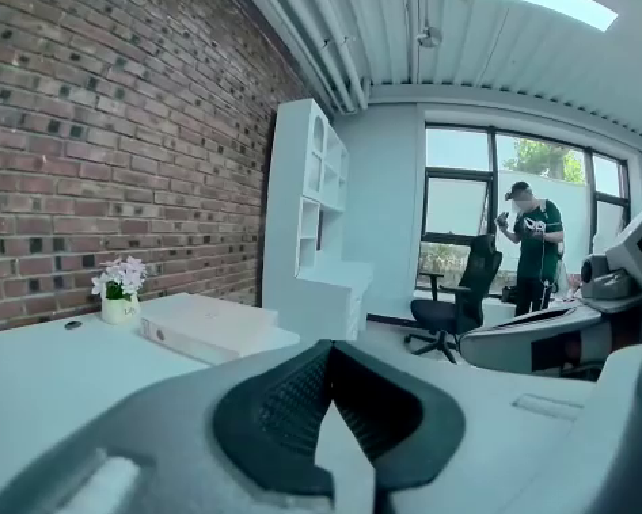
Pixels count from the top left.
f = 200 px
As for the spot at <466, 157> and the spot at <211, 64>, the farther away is the spot at <466, 157>.
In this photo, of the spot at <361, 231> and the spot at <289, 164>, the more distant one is the spot at <361, 231>.
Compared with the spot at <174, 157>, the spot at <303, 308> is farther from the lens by 0.55 meters.
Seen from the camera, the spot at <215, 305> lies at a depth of 0.61 meters.
